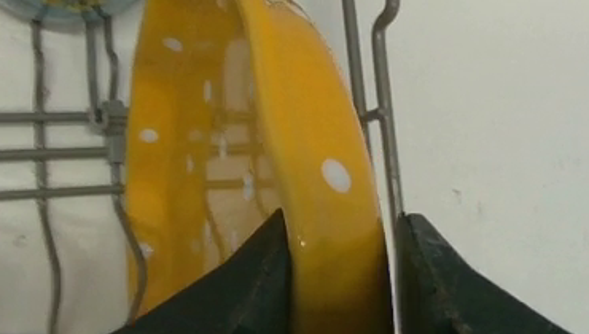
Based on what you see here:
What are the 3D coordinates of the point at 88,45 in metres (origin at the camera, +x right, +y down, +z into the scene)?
(-0.086, -0.052, 0.299)

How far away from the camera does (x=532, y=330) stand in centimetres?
8.0

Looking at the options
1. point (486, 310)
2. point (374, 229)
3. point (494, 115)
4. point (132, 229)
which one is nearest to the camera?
point (486, 310)

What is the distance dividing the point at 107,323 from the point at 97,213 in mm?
45

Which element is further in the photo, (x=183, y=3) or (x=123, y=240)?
(x=123, y=240)

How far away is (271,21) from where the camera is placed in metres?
0.136

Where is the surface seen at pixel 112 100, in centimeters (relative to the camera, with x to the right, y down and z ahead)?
(-7.6, -2.8, 29.9)

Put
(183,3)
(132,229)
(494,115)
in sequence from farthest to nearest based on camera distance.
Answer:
1. (494,115)
2. (132,229)
3. (183,3)

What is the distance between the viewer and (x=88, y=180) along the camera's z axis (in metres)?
0.295

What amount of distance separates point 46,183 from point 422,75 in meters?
0.195

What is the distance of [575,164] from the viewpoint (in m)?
0.405

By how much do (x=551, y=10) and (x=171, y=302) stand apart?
38.5cm

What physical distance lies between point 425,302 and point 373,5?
285 millimetres

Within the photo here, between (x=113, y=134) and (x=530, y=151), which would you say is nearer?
(x=113, y=134)

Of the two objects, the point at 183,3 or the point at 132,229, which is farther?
the point at 132,229

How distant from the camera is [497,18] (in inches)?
15.63

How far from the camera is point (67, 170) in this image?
0.292 metres

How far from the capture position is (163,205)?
0.267 m

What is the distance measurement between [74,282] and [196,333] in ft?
0.722

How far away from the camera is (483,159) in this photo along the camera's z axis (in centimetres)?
37.9

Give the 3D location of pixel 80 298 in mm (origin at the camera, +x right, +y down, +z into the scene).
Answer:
(-84, 52, 287)

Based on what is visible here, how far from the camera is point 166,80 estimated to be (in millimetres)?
246

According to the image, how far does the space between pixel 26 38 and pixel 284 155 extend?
8.22 inches
